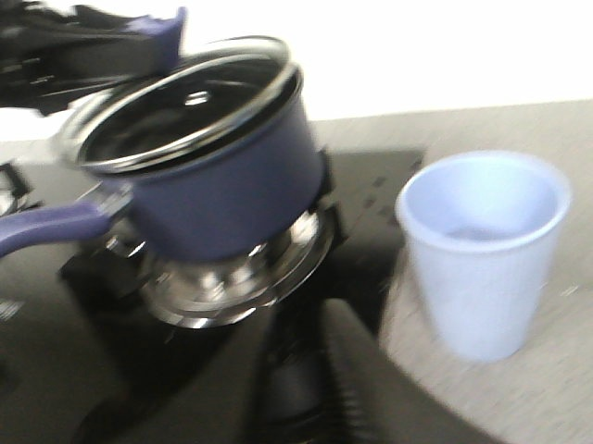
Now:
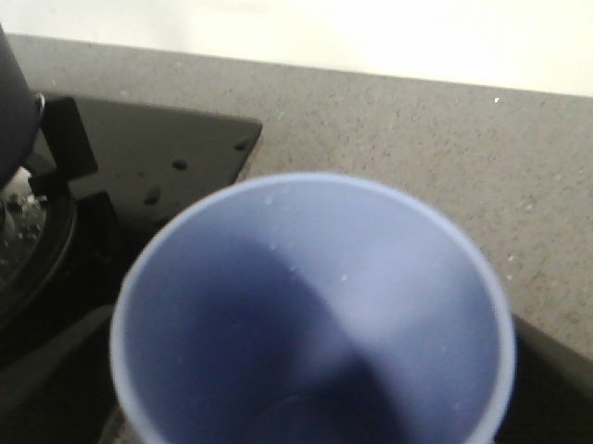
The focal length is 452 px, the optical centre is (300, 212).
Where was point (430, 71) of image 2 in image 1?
[544, 93]
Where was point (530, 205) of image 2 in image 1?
out of view
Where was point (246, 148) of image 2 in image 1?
[418, 166]
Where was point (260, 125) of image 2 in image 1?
[423, 151]
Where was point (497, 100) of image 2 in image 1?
out of view
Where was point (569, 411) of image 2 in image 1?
on the gripper
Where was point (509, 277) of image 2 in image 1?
out of view
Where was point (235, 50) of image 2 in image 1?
[388, 105]
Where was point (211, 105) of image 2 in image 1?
[384, 144]
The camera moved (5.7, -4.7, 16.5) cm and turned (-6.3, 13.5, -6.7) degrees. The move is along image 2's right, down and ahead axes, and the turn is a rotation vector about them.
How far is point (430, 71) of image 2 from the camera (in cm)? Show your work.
In image 1: (544, 93)
Lens distortion: small
With the camera's turn undone = (544, 93) rotated by (6.3, -13.5, 6.7) degrees = (439, 74)
Disparity in x = 439 − 430 = 9 px, too small to triangulate
Depth ≈ 40.5 cm
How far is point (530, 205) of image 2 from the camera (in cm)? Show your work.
In image 1: out of view, so can't triangulate
Depth ≈ 27.9 cm
